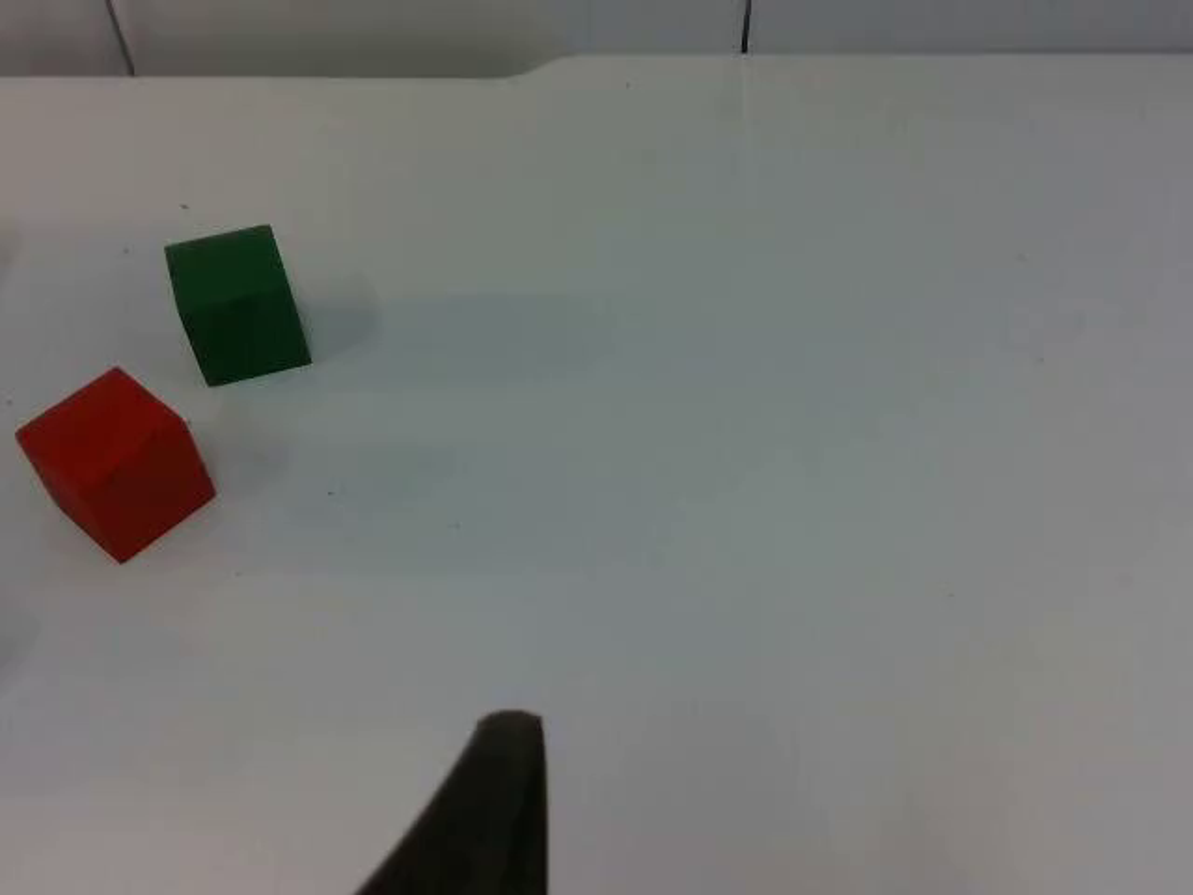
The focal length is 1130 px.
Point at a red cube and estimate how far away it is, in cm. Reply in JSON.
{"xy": [114, 455], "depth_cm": 45.0}
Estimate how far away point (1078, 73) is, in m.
0.710
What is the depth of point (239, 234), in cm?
53.4
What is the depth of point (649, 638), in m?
0.450
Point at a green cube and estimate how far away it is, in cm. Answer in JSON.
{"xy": [233, 299], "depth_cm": 50.8}
